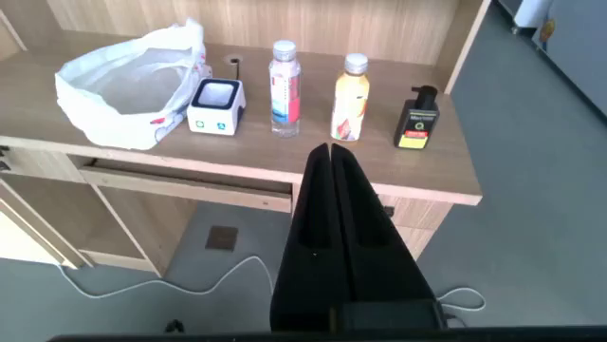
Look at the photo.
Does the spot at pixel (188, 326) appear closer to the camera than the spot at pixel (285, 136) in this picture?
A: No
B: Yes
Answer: A
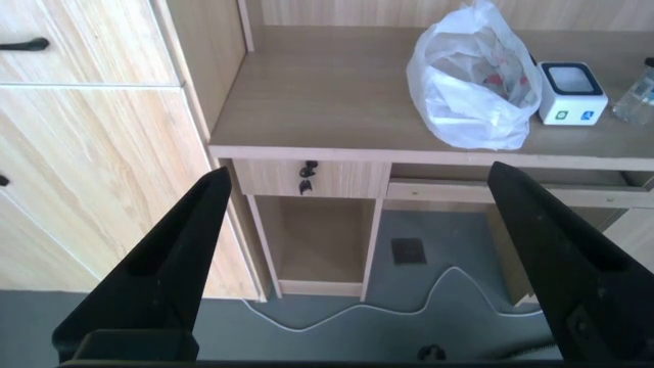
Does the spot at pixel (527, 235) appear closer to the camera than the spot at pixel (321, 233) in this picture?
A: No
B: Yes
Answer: B
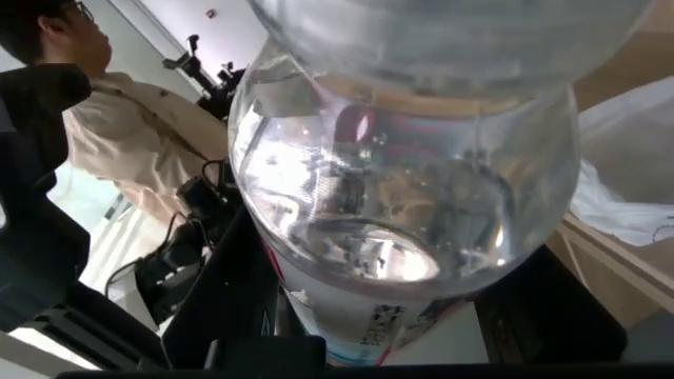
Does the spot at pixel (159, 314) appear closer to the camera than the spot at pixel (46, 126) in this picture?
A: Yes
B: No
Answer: B
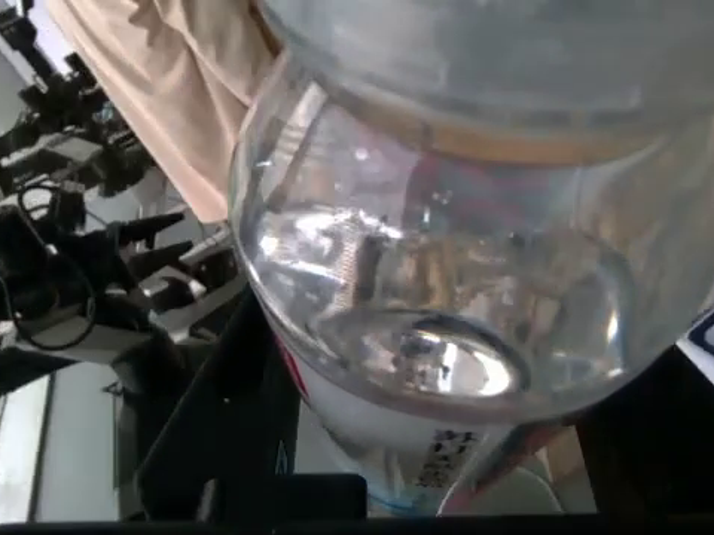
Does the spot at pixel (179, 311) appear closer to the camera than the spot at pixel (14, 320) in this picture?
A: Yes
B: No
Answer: B
